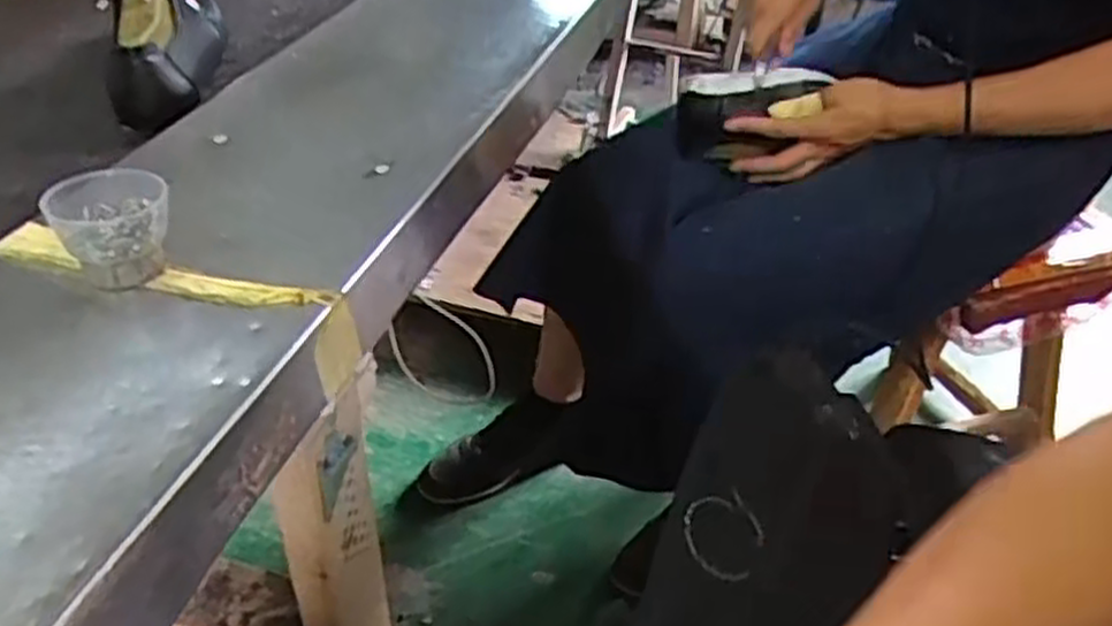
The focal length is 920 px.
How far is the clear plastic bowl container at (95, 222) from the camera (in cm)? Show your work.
Endpoints: (39, 209), (168, 209)
Real span ≈ 7.5 cm
Span in the image = 168 - 39 = 129 px
Distance = focal length * real span / span in the image = 920 * 7.5 / 129 = 53.5 cm
